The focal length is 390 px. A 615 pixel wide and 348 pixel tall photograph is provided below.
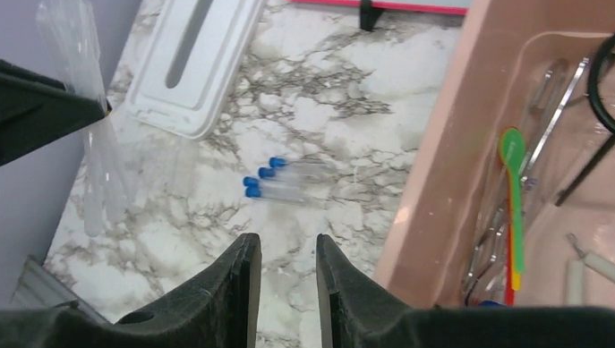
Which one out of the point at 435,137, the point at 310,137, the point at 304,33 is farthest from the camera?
the point at 304,33

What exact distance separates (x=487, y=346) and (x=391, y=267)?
20.0 centimetres

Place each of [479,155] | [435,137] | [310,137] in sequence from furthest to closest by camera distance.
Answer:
1. [310,137]
2. [479,155]
3. [435,137]

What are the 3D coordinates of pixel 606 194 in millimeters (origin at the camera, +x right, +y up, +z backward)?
(230, -16, -299)

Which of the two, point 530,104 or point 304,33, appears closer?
point 530,104

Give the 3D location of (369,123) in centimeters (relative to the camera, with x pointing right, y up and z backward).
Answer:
(6.6, 5.4, -42.2)

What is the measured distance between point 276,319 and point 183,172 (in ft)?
0.83

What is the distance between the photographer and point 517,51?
0.31 m

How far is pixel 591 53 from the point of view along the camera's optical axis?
308 mm

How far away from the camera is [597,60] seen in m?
0.22

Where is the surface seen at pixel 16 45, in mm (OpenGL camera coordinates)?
(-475, 210, -629)

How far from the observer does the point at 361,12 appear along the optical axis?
427 mm

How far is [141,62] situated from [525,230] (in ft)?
2.00

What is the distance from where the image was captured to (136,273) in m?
0.55

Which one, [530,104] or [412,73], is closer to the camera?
[530,104]

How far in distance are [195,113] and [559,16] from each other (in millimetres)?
430

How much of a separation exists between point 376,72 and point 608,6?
20.9 centimetres

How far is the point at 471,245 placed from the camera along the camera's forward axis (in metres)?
0.32

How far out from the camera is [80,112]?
0.25m

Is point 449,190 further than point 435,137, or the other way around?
point 449,190

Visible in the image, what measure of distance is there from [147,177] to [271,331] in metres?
0.32

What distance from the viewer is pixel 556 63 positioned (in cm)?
33.1

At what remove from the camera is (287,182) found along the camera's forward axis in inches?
17.85
